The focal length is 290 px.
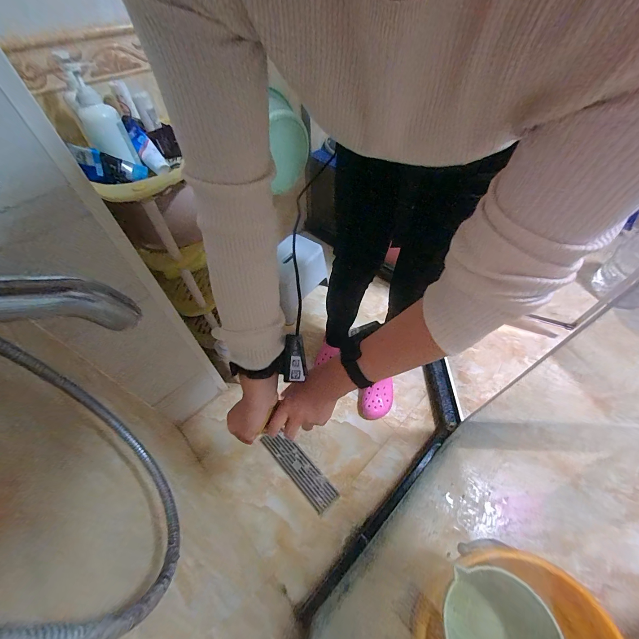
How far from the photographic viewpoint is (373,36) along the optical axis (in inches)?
7.60

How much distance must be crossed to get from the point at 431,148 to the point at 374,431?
2.830ft

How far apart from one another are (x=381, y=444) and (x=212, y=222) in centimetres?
84.5

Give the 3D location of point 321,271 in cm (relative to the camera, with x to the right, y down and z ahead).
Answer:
(1.1, -20.6, 122.2)

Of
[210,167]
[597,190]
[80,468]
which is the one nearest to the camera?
[597,190]

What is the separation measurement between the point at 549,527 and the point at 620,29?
3.397 ft

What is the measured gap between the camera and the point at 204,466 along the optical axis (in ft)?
2.85

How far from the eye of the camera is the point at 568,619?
52.8cm

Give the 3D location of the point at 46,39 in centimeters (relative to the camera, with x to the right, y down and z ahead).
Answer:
(-58.2, -59.8, 61.1)

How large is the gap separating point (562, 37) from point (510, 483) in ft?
3.30

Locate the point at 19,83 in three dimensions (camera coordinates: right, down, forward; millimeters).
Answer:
(-365, -287, 348)

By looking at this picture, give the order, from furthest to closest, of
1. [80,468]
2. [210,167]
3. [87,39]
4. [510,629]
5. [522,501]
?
[522,501]
[87,39]
[510,629]
[80,468]
[210,167]

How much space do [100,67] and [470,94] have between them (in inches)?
36.34

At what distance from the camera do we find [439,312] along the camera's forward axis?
29.6 centimetres

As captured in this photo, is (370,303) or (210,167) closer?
(210,167)

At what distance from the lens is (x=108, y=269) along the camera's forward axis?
52.6cm

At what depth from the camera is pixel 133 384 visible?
2.375 feet

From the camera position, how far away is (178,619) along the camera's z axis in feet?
1.00

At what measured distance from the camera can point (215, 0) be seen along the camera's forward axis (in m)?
0.19

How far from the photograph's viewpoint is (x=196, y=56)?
0.24 m

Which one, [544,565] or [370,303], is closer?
[544,565]

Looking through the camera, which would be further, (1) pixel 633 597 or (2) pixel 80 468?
(1) pixel 633 597

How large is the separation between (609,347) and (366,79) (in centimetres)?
140.0
